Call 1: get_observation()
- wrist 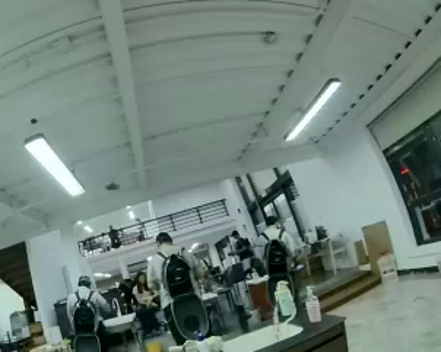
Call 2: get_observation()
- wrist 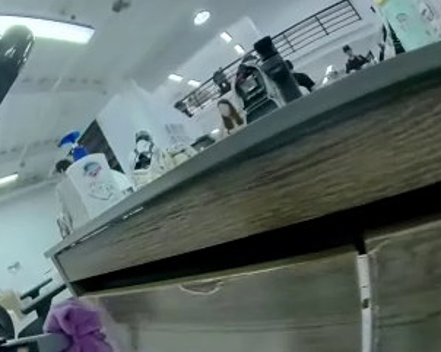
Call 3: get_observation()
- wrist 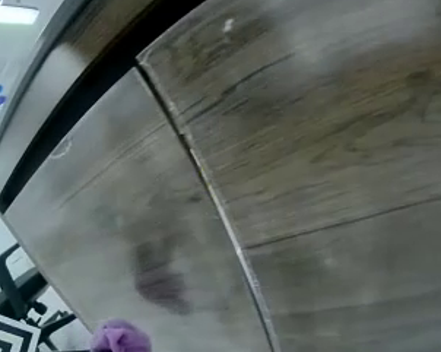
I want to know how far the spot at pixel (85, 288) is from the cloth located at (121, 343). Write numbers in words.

fifteen centimetres

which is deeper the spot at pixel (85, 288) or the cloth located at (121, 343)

the spot at pixel (85, 288)

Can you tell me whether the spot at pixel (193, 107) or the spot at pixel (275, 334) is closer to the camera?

the spot at pixel (193, 107)

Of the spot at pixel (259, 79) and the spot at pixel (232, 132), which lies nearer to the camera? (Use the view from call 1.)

the spot at pixel (259, 79)

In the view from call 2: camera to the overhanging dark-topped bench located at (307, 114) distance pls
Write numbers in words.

thirteen centimetres

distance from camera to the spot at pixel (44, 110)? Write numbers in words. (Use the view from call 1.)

one hundred fifty-nine centimetres

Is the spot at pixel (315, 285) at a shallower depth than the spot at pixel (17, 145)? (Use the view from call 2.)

yes

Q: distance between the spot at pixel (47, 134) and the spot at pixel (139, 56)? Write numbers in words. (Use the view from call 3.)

fifteen centimetres

